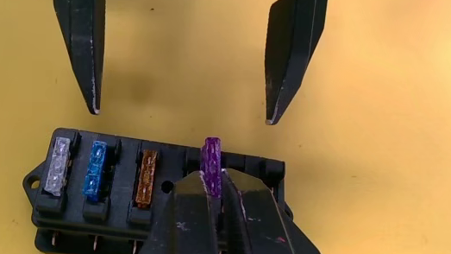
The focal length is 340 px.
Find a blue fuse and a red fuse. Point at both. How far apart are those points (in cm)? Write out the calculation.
Blue fuse: at (92, 180), depth ≈ 12.5 cm
Red fuse: at (144, 193), depth ≈ 12.7 cm
Difference in the image plane ≈ 2.0 cm
Depth difference = 12.7 - 12.5 = 0.2 cm
Straight-line distance = √(difference in the image plane² + depth difference²) = √(2.0² + 0.2²) = 2.0 cm
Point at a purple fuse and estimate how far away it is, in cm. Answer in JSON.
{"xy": [211, 163], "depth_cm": 10.9}
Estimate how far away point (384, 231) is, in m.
0.157
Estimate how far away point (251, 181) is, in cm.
8.5
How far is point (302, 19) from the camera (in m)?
0.122
